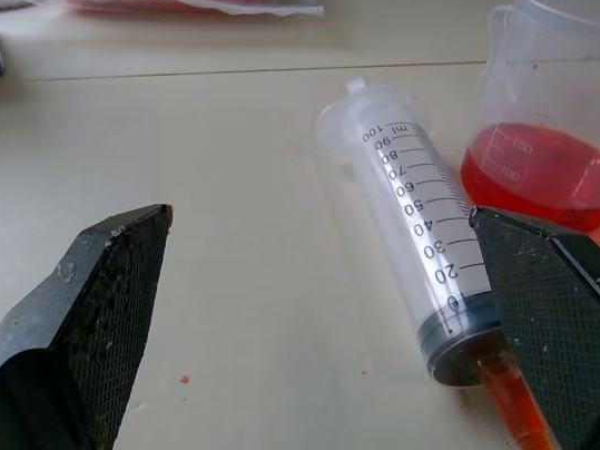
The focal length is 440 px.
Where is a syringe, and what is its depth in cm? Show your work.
Location: (416, 199)
Edge pixels: (385, 247), (468, 208)
Size in pixels = √((468 - 385)² + (247 - 208)²) = 92 px
Real size ≈ 3.4 cm
Depth = focal length × real size / size in pixels = 440 × 3.4 / 92 = 16.3 cm
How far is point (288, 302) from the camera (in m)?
0.155
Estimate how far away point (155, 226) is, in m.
0.093
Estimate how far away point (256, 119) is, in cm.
24.8
